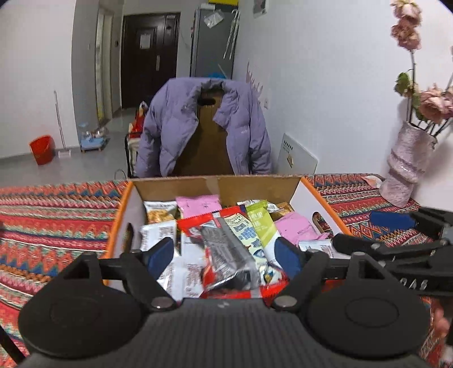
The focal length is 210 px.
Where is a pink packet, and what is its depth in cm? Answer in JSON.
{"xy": [202, 205], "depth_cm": 34.6}
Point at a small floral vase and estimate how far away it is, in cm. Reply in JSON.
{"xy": [403, 175], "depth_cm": 42.0}
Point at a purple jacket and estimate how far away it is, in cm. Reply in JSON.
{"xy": [170, 120], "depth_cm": 96.9}
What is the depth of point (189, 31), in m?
3.34
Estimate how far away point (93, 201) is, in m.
0.38
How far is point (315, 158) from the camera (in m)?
1.08
